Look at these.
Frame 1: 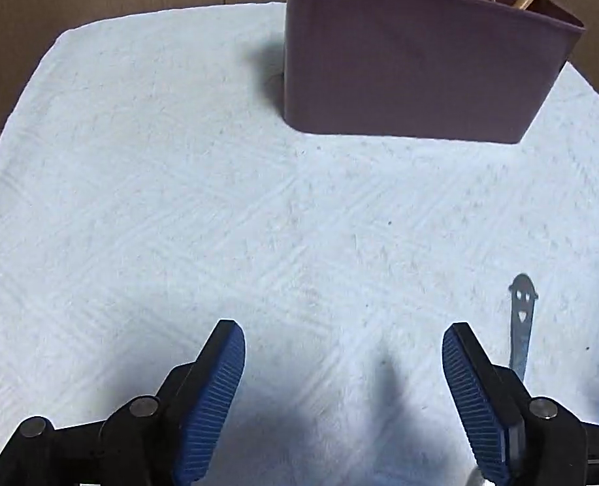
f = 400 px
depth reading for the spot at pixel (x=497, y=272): 195 mm
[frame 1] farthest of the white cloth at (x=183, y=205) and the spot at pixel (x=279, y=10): the spot at pixel (x=279, y=10)
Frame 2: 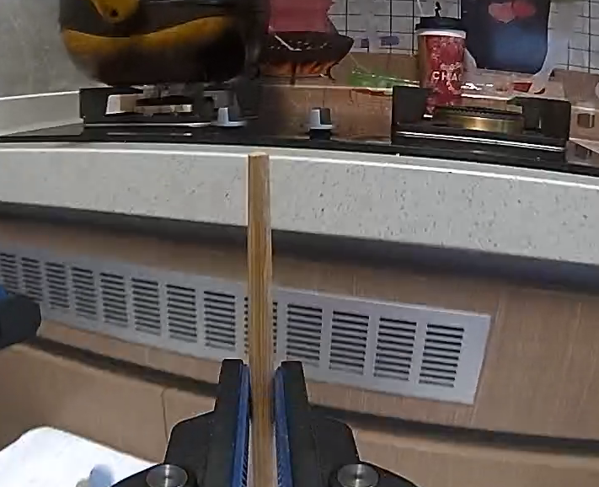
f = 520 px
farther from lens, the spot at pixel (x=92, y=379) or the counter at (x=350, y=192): the spot at pixel (x=92, y=379)
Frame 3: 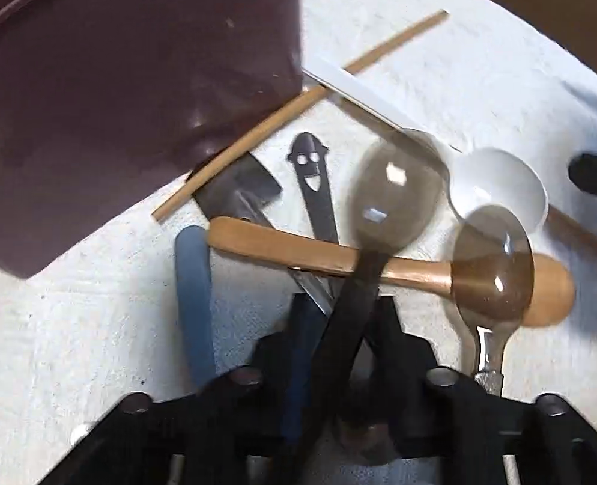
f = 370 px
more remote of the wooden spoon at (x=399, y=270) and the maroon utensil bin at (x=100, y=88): the wooden spoon
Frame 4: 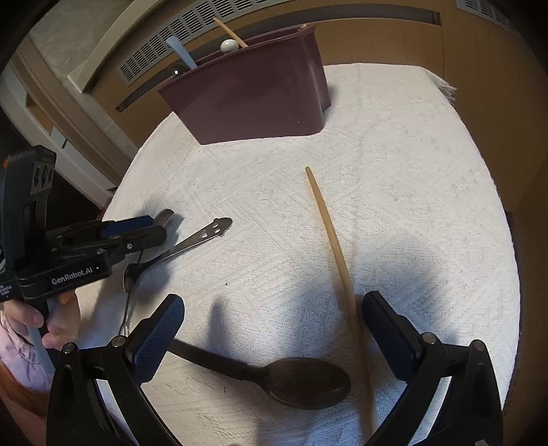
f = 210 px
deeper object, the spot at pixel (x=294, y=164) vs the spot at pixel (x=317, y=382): the spot at pixel (x=294, y=164)
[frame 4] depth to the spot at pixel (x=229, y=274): 149 mm
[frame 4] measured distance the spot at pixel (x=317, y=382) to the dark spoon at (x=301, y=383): 9 mm
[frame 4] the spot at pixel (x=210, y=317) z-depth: 137 mm
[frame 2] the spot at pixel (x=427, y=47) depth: 776 mm
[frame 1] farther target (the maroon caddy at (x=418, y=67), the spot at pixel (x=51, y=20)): the spot at pixel (x=51, y=20)
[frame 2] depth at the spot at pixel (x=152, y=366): 478 mm
